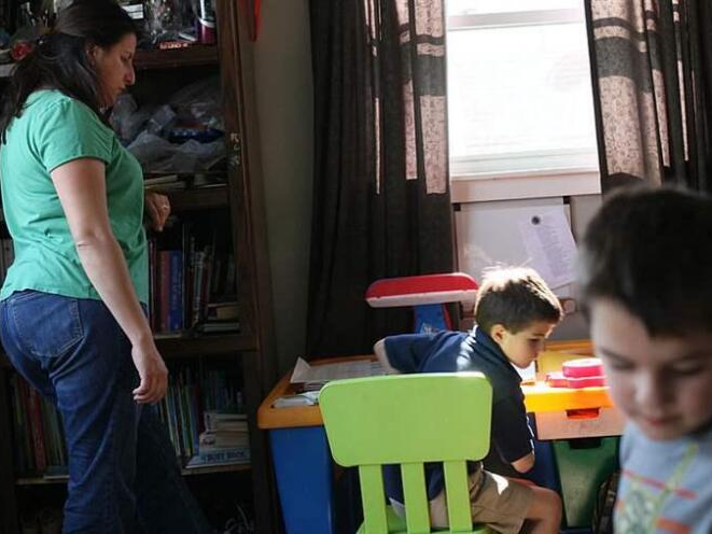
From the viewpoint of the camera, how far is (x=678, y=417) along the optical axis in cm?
87

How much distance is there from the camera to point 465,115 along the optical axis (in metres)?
2.97

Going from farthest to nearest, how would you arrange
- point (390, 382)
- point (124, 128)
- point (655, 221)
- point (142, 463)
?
1. point (124, 128)
2. point (142, 463)
3. point (390, 382)
4. point (655, 221)

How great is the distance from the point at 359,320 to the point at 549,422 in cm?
79

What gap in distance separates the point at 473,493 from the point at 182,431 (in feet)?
3.03

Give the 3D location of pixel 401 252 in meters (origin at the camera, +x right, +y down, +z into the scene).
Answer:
(0.12, -0.04, 2.85)

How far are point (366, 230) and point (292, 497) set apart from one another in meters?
0.81

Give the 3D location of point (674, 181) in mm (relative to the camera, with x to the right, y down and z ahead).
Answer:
(825, -221, 2795)

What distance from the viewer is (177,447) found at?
2.67 m

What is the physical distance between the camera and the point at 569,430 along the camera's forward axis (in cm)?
220

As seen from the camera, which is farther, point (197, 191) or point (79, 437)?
point (197, 191)

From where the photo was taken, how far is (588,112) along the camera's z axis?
295 cm

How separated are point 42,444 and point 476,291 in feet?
3.64

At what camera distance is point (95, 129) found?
192 centimetres

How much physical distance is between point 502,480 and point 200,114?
1.17 metres

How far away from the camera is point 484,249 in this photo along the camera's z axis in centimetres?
292

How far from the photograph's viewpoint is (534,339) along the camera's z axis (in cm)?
209

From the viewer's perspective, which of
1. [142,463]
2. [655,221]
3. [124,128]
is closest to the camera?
[655,221]

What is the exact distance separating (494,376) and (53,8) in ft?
4.54

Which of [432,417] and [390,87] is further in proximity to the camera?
[390,87]

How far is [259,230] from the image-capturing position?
2.81 metres

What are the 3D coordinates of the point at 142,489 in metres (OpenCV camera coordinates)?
(-0.43, 0.45, 2.20)
